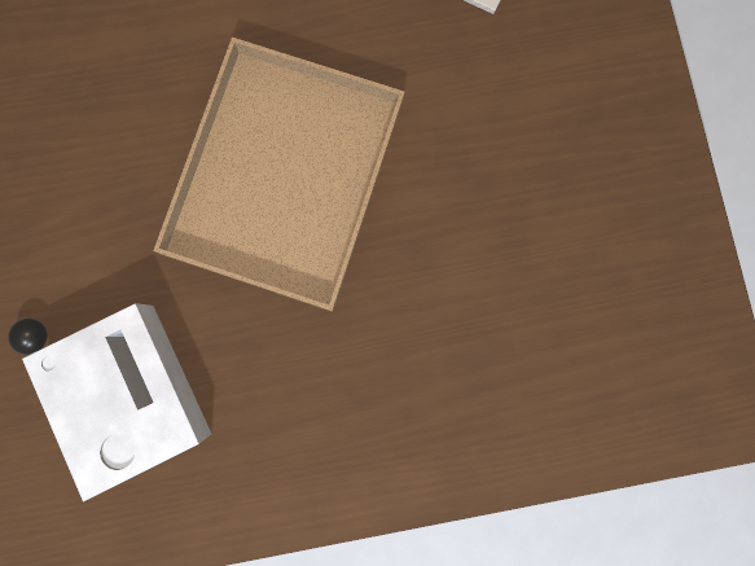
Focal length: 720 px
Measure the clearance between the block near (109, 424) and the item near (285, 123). 5.7 cm.
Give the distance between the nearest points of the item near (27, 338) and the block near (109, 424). 0.8 cm.
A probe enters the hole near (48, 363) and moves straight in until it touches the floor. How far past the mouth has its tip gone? 0.3 cm.
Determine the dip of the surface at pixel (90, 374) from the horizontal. 0 deg.
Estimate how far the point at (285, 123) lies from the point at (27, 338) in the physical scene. 36.4 cm.
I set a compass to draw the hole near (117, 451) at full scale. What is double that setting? 3.5 cm.
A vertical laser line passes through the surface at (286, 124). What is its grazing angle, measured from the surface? 90 deg.
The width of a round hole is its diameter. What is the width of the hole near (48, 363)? 1.5 cm.
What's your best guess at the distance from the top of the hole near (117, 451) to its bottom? 0.7 cm.
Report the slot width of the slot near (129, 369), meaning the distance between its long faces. 1.8 cm.
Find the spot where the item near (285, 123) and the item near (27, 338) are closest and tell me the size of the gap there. 14.5 cm.
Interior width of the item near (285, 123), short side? 19.3 cm.
